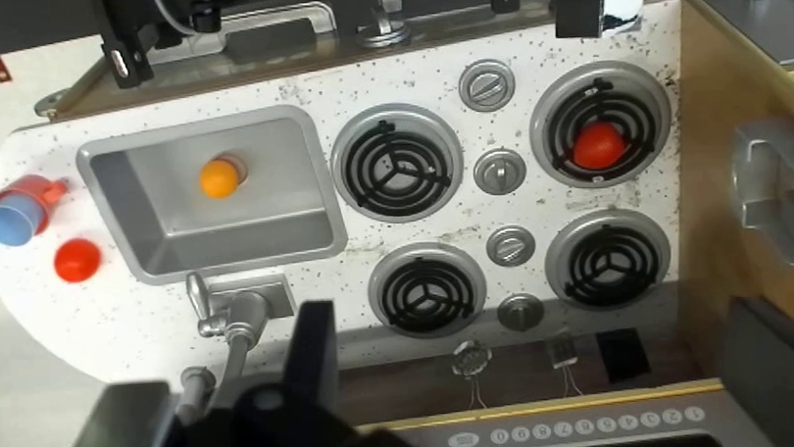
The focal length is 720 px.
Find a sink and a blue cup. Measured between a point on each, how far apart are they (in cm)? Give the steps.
Sink: at (284, 184), depth ≈ 81.2 cm
Blue cup: at (13, 218), depth ≈ 69.6 cm
Gap across the image ≈ 24.6 cm
Depth gap = 81.2 - 69.6 = 11.6 cm
Distance = sqrt(gap across the image^2 + depth gap^2) = sqrt(24.6^2 + 11.6^2) = 27.2 cm
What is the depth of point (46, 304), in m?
0.836
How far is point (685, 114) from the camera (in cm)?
69.8
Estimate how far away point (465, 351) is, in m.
0.820
